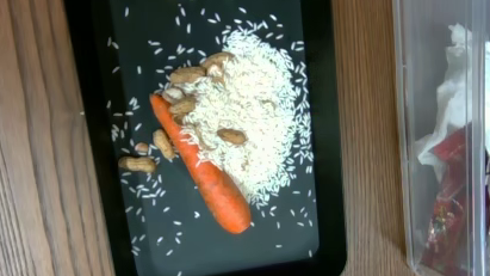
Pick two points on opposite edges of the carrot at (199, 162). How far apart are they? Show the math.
Actual size ≈ 12.8 cm
Edges: (154, 94), (244, 230)
Size in the image = √((244 − 154)² + (230 − 94)²) = 163 px
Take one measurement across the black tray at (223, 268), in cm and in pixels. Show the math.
Actual size ≈ 20.5 cm
Edges: (91, 146), (338, 130)
Size in the image = √((338 − 91)² + (146 − 130)²) = 248 px
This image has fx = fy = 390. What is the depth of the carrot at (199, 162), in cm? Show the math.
Depth = focal length × actual size ÷ size in the image = 390 × 12.8 ÷ 163 = 30.6 cm
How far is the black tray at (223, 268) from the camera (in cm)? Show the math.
Depth = focal length × actual size ÷ size in the image = 390 × 20.5 ÷ 248 = 32.2 cm
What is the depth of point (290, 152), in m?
0.334
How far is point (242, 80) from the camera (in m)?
0.309
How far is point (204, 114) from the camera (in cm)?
29.9
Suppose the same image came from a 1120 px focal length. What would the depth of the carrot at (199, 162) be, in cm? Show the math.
Depth = focal length × actual size ÷ size in the image = 1120 × 12.8 ÷ 163 = 88.0 cm
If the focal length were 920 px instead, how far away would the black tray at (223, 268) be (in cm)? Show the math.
Depth = focal length × actual size ÷ size in the image = 920 × 20.5 ÷ 248 = 76.0 cm
